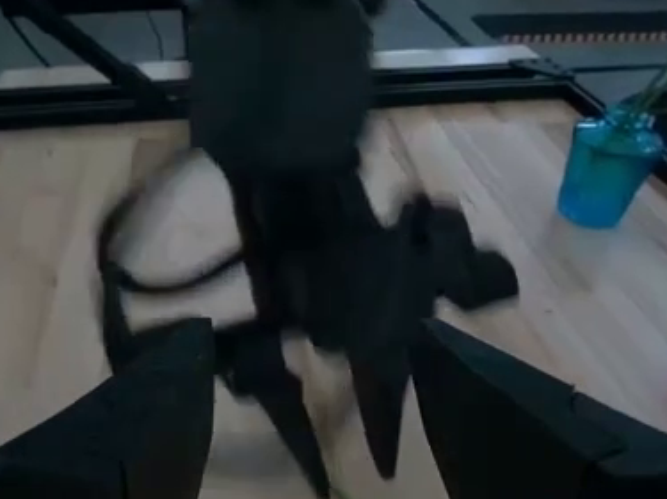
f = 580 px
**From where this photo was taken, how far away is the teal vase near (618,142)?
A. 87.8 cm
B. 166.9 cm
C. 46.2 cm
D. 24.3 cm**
C. 46.2 cm

